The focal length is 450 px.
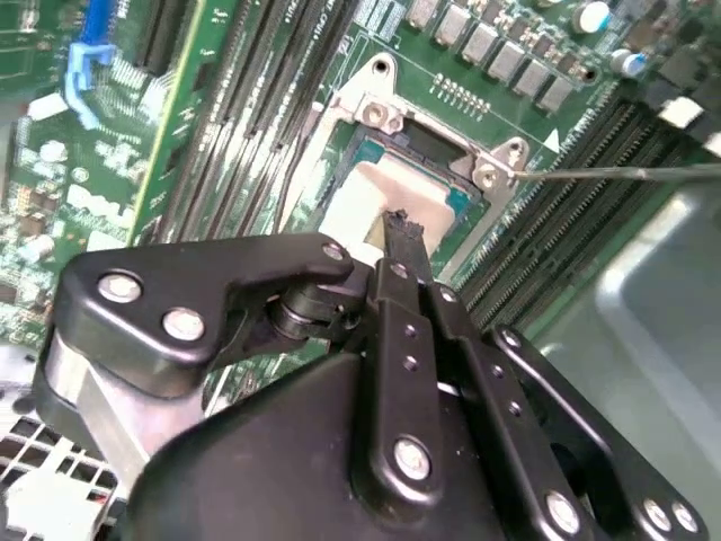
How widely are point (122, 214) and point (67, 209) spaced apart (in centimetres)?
2.2

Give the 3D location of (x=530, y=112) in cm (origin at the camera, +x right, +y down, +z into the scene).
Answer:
(5.9, -5.4, 15.4)

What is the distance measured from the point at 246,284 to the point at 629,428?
136 millimetres

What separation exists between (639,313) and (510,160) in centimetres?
7.5

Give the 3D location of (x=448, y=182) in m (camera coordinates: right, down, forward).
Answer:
(0.032, -0.030, 0.161)

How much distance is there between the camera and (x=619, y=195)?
16.7 centimetres

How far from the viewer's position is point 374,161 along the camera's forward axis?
158 mm

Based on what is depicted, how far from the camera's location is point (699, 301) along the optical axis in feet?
0.48

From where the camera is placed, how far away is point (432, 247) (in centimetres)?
17.2

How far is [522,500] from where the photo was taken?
6.8 centimetres

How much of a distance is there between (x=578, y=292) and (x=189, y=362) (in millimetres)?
172

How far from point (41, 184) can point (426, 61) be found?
152 mm

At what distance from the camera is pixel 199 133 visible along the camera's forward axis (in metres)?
0.16

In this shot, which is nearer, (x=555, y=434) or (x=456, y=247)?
(x=555, y=434)

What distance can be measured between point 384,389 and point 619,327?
136mm

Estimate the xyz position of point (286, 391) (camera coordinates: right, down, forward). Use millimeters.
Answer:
(-12, 20, 72)

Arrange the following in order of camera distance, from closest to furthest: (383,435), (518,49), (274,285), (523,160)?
(383,435), (274,285), (518,49), (523,160)

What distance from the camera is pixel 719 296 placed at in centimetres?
14.3

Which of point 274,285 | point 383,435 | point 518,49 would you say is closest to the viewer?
point 383,435

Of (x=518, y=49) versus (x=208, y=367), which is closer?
(x=208, y=367)

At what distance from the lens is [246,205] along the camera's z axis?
0.17m

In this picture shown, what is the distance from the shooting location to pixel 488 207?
6.73 inches

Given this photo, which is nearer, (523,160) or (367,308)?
(367,308)
